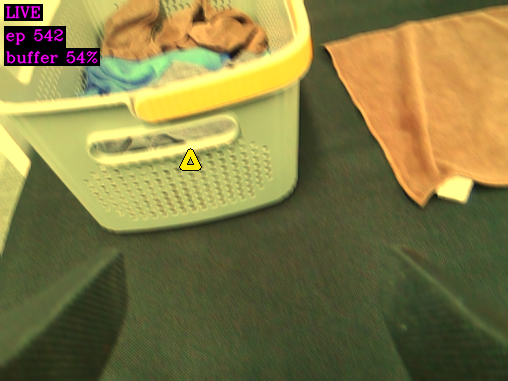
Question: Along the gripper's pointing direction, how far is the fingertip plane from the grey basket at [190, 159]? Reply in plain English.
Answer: Something like 22.8 cm.

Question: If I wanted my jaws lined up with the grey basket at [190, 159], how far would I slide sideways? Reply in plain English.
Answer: Approximately 5.2 cm to the left.

